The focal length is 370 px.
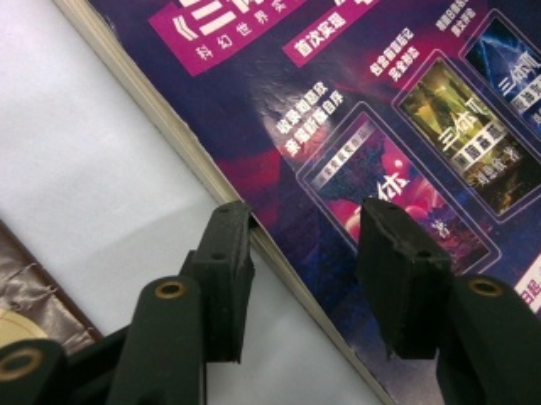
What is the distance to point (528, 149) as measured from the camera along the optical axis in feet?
0.47

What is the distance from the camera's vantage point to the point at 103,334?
0.315ft

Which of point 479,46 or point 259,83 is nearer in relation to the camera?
point 259,83

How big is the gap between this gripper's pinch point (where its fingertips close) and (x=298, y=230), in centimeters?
0.4

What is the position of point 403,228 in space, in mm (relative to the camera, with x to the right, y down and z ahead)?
(29, 6, 78)

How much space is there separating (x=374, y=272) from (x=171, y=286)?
45 mm

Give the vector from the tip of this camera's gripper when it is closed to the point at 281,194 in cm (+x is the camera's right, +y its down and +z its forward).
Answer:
(-0.8, -1.0, -0.1)

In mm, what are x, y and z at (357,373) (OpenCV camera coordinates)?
(26, 51, 107)

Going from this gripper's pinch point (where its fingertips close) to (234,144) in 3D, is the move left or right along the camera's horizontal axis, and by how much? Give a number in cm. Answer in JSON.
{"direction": "left", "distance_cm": 2.2}

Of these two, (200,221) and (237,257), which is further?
(200,221)

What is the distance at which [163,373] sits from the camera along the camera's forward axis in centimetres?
4.8

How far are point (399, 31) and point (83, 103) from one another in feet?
0.40

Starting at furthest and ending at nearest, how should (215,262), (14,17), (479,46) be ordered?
(479,46) > (14,17) > (215,262)

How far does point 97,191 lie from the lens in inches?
4.27

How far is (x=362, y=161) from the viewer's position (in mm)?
124

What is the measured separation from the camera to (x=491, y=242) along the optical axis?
126mm

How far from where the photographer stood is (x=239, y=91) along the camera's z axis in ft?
0.40

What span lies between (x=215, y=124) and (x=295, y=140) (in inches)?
1.03

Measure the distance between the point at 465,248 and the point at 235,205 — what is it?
0.08 m

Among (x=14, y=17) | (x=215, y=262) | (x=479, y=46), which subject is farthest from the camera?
(x=479, y=46)

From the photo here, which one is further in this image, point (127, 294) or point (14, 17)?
point (14, 17)

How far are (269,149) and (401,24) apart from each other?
85mm

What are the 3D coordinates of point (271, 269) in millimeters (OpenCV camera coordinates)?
(0, 20, 112)

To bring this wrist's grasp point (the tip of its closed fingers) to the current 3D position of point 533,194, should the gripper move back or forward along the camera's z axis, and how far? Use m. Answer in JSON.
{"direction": "forward", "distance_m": 0.023}

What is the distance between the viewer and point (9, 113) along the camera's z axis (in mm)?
111

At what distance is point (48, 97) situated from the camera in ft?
0.38
